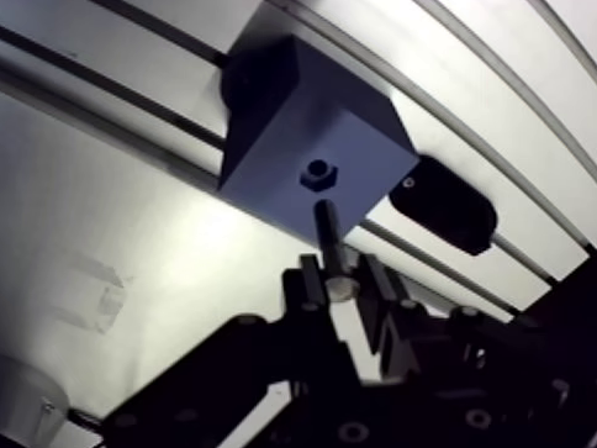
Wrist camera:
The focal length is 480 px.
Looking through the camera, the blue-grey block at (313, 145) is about 225 mm away.
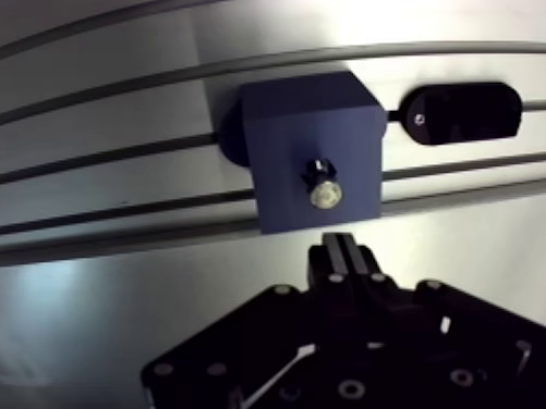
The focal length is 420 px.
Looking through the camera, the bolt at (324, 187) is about 214 mm away.
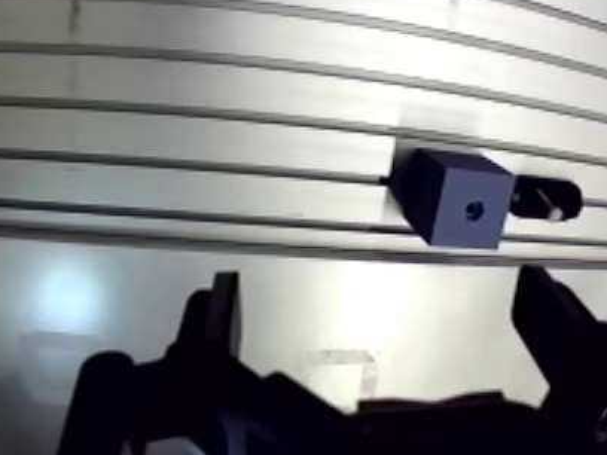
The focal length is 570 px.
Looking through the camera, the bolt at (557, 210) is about 551 mm away.
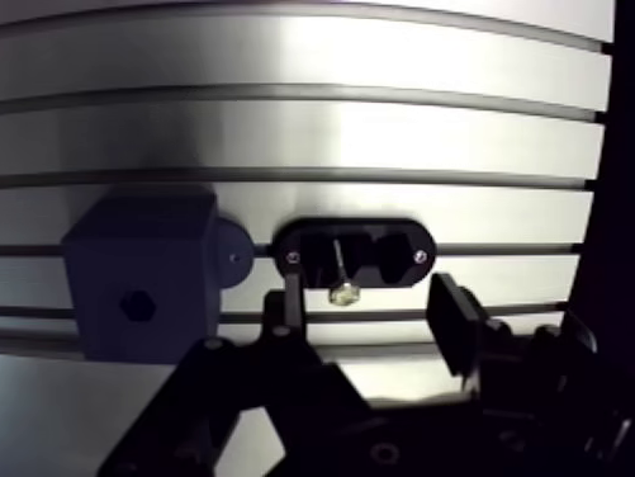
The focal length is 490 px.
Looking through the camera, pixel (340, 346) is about 342 mm away.
